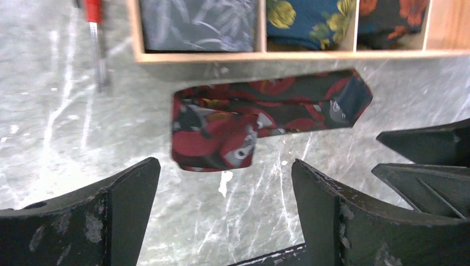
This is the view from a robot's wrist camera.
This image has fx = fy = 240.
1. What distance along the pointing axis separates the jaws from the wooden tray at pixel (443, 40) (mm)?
261 millimeters.
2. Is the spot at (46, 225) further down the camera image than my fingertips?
Yes.
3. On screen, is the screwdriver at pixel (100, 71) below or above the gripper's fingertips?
Above.
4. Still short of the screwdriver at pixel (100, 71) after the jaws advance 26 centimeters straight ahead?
No.
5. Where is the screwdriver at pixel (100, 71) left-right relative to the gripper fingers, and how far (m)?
0.123 meters to the left.
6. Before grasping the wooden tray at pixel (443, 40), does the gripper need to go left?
No.
